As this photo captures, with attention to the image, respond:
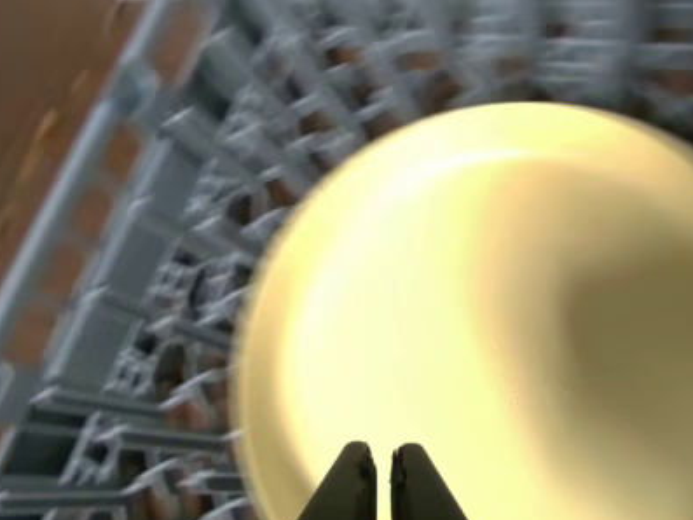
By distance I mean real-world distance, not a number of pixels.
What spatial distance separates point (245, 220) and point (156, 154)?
6.9cm

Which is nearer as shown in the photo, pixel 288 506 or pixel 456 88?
pixel 288 506

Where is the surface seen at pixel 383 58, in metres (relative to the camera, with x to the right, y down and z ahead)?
(0.024, -0.130, 0.367)

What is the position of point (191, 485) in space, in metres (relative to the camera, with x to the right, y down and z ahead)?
(-0.090, 0.131, 0.330)

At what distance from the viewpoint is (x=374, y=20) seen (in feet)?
1.224

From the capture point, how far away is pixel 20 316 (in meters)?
0.327

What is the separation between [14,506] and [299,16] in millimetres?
362

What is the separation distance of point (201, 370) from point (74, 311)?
0.083 meters

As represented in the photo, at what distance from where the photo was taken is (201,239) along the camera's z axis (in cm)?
38.5

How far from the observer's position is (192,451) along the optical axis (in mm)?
333

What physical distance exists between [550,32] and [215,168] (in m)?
0.234

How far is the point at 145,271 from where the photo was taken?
382 mm

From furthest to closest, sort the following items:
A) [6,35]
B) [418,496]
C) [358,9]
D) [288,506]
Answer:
[6,35] → [358,9] → [288,506] → [418,496]

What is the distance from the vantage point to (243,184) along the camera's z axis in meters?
0.387

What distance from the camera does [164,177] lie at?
37.5 cm

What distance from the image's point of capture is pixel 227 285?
0.361 metres

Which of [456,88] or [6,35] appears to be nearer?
[456,88]

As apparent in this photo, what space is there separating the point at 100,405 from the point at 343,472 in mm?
340

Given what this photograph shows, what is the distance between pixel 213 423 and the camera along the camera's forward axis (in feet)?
1.102

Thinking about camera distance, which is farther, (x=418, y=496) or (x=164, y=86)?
(x=164, y=86)

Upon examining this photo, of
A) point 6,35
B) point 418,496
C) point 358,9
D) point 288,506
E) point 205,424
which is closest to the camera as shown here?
point 418,496

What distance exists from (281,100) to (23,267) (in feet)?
0.628

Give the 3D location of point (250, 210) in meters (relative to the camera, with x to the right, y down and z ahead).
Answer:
(-0.063, -0.032, 0.379)
